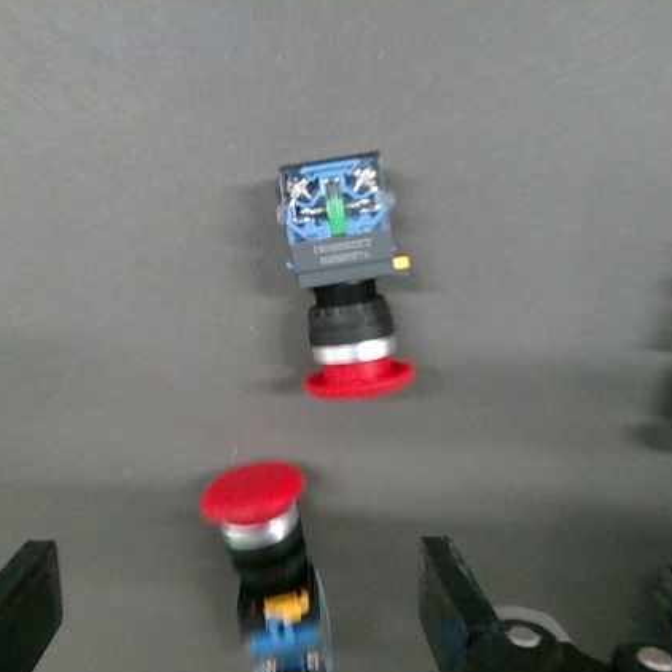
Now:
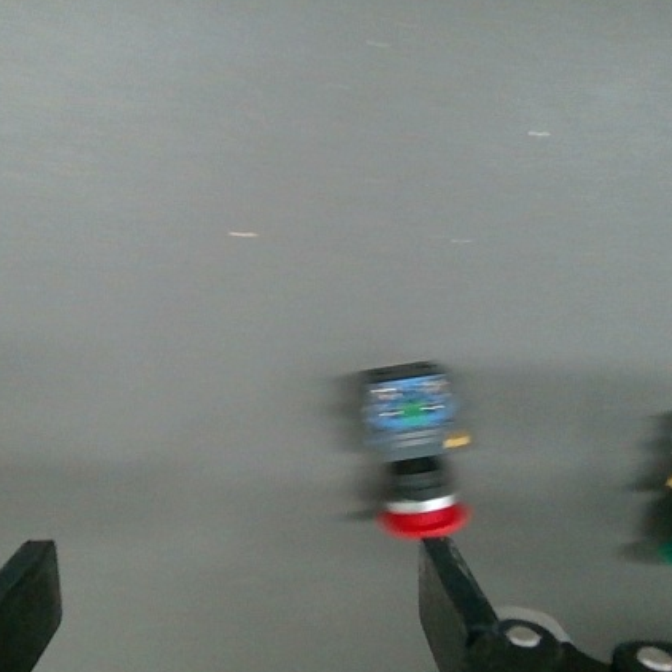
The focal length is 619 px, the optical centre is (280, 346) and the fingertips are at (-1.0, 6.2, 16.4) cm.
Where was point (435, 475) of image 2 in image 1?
[369, 309]
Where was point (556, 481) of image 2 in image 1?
[546, 337]
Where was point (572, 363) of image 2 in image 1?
[566, 165]
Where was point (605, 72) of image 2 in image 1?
out of view
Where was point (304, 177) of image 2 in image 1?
out of view
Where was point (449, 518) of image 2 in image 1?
[392, 371]
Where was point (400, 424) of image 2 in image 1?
[320, 232]
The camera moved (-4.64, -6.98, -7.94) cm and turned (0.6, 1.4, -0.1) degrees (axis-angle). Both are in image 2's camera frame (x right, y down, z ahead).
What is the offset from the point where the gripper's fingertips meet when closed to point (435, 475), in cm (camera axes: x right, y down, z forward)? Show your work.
Same point in image 1: (369, 309)
Lens distortion: small
With the camera's turn undone = (369, 309) rotated by (-0.6, -1.4, 0.1) degrees = (354, 316)
Shift in y = 316 - 475 = -159 px
Pixels from centre = 316 - 346 = -30 px
Depth = (focal length · move down - pixels from centre · move ahead) / shift = (619 · (-6.98) - (-30) · (-7.94)) / (-159) = (-4320.62 - 238.2) / (-159) = -4558.82 / (-159) = 28.7 cm
Right of the camera = (x - centre x) · depth / focal length = (435 - 280) · 28.7 / 619 = 7.2 cm
Down from the camera = (y - centre y) · depth / focal length = (475 - 346) · 28.7 / 619 = 6.0 cm
From the fingertips = (right, down, depth) - fingertips = (7.2, 6.0, 28.7) - (-1.0, 6.2, 16.4) = (8.2, -0.2, 12.3) cm
Is that point where the fingertips would close? no
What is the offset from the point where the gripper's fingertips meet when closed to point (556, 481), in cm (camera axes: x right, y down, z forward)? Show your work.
Same point in image 1: (546, 337)
Lens distortion: small
With the camera's turn undone = (546, 337) rotated by (-0.6, -1.4, 0.1) degrees = (528, 344)
Shift in y = 344 - 481 = -137 px
Pixels from centre = 344 - 346 = -2 px
Depth = (focal length · move down - pixels from centre · move ahead) / shift = (619 · (-6.98) - (-2) · (-7.94)) / (-137) = (-4320.62 - 15.88) / (-137) = -4336.5 / (-137) = 31.7 cm
Right of the camera = (x - centre x) · depth / focal length = (556 - 280) · 31.7 / 619 = 14.1 cm
Down from the camera = (y - centre y) · depth / focal length = (481 - 346) · 31.7 / 619 = 6.9 cm
From the fingertips = (right, down, depth) - fingertips = (14.1, 6.9, 31.7) - (-1.0, 6.2, 16.4) = (15.1, 0.7, 15.3) cm
Is that point where the fingertips would close? no
